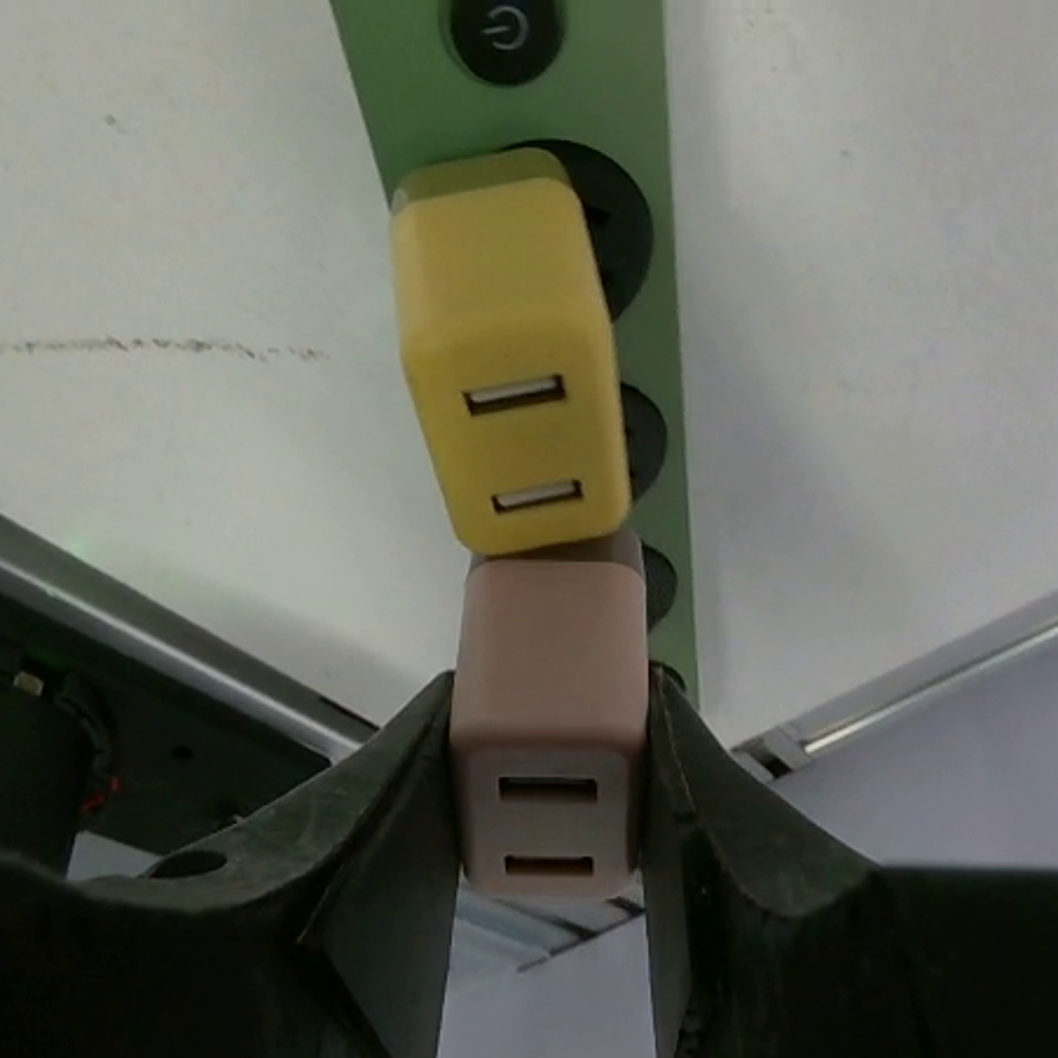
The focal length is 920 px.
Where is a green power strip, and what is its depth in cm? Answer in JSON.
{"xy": [602, 92], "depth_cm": 13.7}
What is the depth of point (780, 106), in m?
0.173
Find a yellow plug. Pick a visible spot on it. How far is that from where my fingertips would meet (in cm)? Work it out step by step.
Where the fingertips would meet: at (549, 670), depth ≈ 14.9 cm
Yellow plug: at (504, 321), depth ≈ 11.2 cm
Ahead = object depth − fingertip depth = 11.2 − 14.9 = -3.7 cm
Right of the fingertips ≈ -0.4 cm
Down from the fingertips ≈ -4.7 cm
Straight-line distance = √(ahead² + right² + down²) = √((-3.7)² + (-0.4)² + (-4.7)²) = 6.0 cm
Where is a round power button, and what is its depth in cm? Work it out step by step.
Position in the image: (509, 40)
Opposite edges: (455, 43), (560, 43)
Apparent span = 560 − 455 = 105 px
True span ≈ 1.5 cm
Depth = focal length × true span / apparent span = 920 × 1.5 / 105 = 13.1 cm
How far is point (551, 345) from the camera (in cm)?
11.3
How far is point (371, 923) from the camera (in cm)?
8.0
